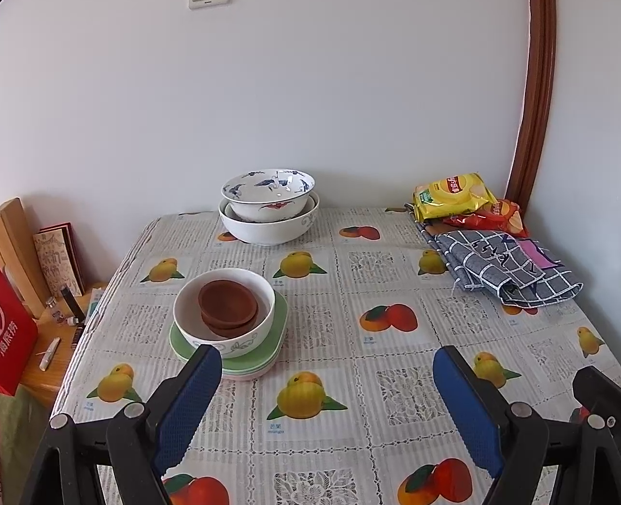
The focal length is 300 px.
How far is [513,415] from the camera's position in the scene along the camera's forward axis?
63mm

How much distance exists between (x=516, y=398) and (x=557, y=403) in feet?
0.243

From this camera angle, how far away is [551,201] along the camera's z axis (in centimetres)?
59.0

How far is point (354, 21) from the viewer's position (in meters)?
0.489

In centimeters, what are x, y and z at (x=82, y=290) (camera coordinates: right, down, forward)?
(-68.0, 10.1, 68.8)

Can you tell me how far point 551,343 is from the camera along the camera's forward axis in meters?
0.340

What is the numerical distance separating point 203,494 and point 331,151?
2.157 feet

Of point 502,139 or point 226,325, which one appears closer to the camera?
point 226,325

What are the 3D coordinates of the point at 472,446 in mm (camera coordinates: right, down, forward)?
(50, 60, 68)

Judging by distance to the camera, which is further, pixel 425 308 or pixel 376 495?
pixel 425 308

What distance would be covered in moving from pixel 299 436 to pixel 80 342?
36.7cm

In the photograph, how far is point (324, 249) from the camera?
545 mm

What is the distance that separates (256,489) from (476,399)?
0.253 meters

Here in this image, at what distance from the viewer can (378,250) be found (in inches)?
21.36

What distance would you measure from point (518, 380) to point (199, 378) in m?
0.399

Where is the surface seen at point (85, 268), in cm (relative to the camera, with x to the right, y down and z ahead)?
(-69.3, 3.9, 72.2)

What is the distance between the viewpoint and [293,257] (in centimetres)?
51.4

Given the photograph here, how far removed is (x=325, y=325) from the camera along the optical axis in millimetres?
398

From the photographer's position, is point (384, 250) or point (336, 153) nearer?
point (384, 250)

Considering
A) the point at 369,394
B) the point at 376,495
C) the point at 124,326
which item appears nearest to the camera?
the point at 376,495

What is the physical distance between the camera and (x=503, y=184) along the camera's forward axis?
0.721 metres

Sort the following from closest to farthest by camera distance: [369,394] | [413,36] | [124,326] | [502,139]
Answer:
1. [369,394]
2. [124,326]
3. [413,36]
4. [502,139]

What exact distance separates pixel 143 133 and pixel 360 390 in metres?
0.676
